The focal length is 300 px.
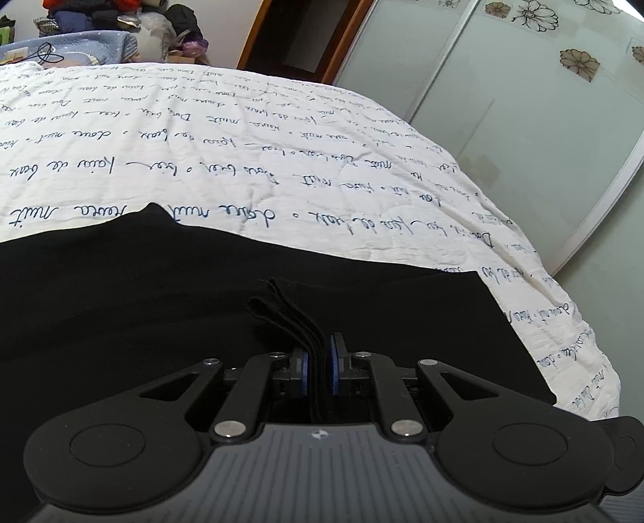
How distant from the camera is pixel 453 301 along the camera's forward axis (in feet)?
0.75

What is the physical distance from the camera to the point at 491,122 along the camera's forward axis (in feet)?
2.37

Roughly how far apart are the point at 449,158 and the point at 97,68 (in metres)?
0.74

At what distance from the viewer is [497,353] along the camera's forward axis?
20.8 cm

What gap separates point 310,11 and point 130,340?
4183mm

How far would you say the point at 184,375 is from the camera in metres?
0.08

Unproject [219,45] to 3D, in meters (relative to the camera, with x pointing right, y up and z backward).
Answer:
(-0.839, 1.833, -1.956)

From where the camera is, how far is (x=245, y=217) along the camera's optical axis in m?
0.23

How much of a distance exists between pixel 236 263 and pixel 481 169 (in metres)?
0.85

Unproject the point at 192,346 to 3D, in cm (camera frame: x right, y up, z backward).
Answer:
(-6.1, -4.1, -13.3)

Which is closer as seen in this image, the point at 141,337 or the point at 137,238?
the point at 141,337

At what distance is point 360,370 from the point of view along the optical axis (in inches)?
3.95

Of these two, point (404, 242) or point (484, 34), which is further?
point (484, 34)

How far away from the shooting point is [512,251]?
0.39 meters

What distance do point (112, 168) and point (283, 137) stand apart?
0.21 metres

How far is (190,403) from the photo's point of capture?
6.5 centimetres

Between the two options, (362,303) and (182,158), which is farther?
(182,158)

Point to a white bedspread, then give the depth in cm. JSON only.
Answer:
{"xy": [242, 153], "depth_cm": 29.1}
